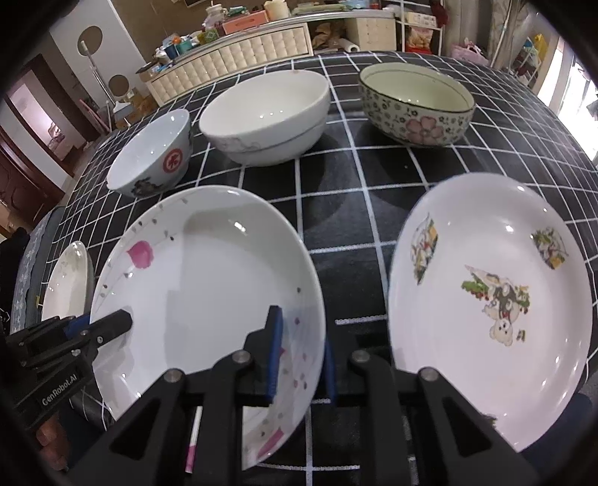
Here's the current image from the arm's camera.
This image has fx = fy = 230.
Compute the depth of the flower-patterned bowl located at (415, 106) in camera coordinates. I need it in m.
0.12m
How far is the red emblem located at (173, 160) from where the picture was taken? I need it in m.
0.17m
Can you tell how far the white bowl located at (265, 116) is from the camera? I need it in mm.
194mm
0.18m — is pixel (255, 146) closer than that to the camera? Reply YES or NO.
YES
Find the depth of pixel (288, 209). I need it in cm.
16cm
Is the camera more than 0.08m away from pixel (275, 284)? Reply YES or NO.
YES
